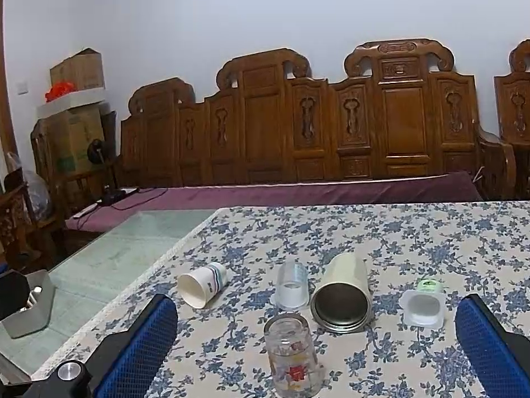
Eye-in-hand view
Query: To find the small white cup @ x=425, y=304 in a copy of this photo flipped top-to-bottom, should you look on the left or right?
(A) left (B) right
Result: B
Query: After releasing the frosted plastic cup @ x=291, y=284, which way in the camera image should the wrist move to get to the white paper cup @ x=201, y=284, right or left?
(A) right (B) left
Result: B
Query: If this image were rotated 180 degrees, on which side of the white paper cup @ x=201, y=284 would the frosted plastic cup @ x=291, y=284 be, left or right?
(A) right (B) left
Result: B
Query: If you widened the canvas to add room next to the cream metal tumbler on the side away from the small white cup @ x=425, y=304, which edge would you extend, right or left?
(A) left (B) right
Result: A
